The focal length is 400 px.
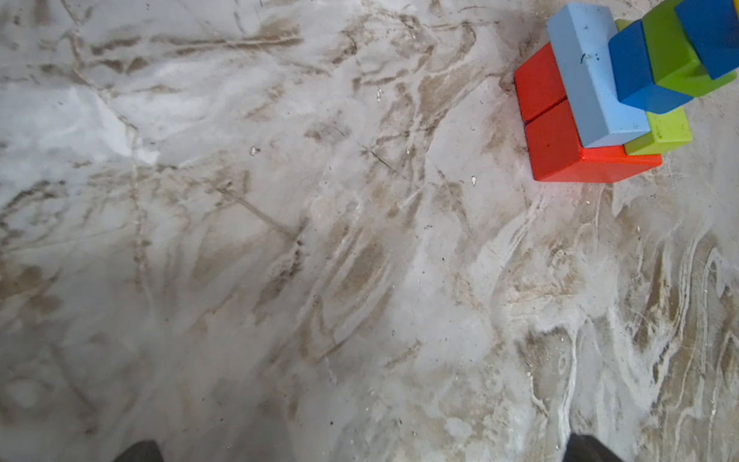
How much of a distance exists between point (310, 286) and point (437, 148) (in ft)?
0.288

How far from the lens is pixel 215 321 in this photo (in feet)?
0.458

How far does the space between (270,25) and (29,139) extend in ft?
0.316

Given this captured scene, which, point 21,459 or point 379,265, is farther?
point 379,265

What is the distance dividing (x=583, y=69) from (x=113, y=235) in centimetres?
20.0

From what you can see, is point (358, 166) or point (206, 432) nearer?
point (206, 432)

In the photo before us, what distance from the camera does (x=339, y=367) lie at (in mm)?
153

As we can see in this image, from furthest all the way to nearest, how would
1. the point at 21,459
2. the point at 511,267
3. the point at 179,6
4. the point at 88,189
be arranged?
the point at 511,267
the point at 179,6
the point at 88,189
the point at 21,459

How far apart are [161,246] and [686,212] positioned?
30.1cm

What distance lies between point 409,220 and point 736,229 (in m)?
0.254

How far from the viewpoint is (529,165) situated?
21.6cm

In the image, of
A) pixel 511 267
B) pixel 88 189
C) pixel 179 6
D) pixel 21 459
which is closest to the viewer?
pixel 21 459

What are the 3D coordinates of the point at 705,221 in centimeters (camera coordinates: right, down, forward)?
(21.9, -0.6, 26.7)

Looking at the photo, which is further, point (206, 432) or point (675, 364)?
point (675, 364)

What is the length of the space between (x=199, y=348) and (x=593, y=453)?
0.380ft

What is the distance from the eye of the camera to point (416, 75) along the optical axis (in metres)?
0.199

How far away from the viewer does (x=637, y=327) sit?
221 millimetres

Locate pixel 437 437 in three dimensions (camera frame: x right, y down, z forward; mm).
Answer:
(27, 77, 162)

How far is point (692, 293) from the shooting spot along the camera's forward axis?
0.246 m

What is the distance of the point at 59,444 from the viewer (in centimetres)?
11.6

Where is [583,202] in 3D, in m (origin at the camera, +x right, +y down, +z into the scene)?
(0.119, -0.014, 0.226)

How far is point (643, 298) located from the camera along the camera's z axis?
0.228m

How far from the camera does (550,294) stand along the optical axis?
0.201 meters
